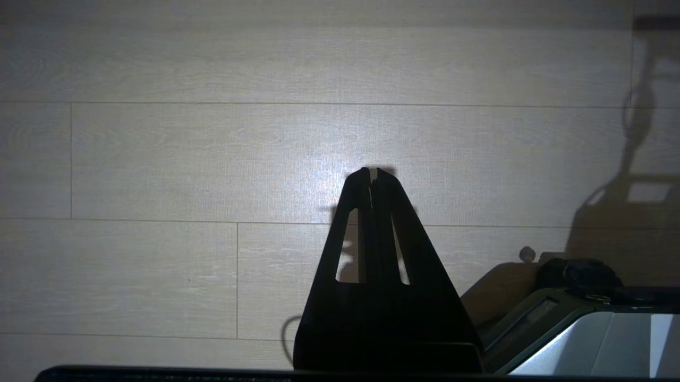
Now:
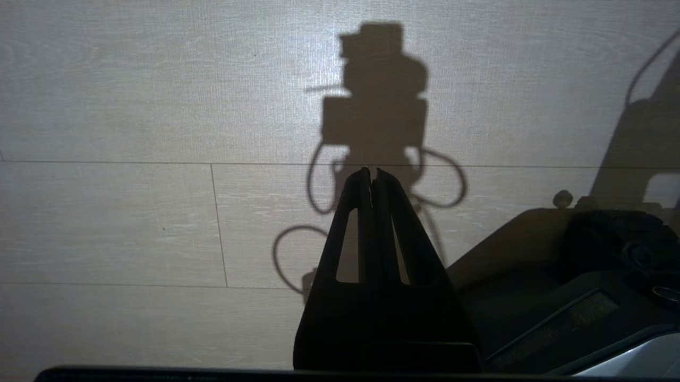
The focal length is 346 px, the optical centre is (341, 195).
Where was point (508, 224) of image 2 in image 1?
[485, 277]
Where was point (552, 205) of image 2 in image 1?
[519, 259]
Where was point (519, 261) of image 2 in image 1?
[500, 313]
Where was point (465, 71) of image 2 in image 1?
[435, 153]
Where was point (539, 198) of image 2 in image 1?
[507, 254]
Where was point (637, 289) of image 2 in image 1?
[574, 295]
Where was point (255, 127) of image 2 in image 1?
[276, 193]
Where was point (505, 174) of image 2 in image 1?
[476, 232]
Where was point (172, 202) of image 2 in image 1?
[200, 256]
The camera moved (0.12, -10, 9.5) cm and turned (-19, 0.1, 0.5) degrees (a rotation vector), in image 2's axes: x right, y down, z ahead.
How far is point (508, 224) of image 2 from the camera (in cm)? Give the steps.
Same point in image 1: (485, 277)
Lens distortion: small
Corrected for the turn = (485, 277) rotated by (19, -0.1, -0.5) degrees = (481, 159)
Parallax in y = 159 - 224 = -65 px
Pixels from centre = 159 - 195 = -36 px
Depth = (focal length × move down - pixels from centre × move ahead) / parallax = (346 × (-10) - (-36) × 9.5) / (-65) = (-3460 - (-342)) / (-65) = -3118 / (-65) = 48.0 cm
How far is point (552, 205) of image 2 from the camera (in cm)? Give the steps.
Same point in image 1: (519, 259)
Lens distortion: small
Corrected for the turn = (519, 259) rotated by (19, -0.1, -0.5) degrees = (517, 142)
Parallax in y = 142 - 205 = -63 px
Pixels from centre = 142 - 195 = -53 px
Depth = (focal length × move down - pixels from centre × move ahead) / parallax = (346 × (-10) - (-53) × 9.5) / (-63) = (-3460 - (-503.5)) / (-63) = -2956.5 / (-63) = 46.9 cm
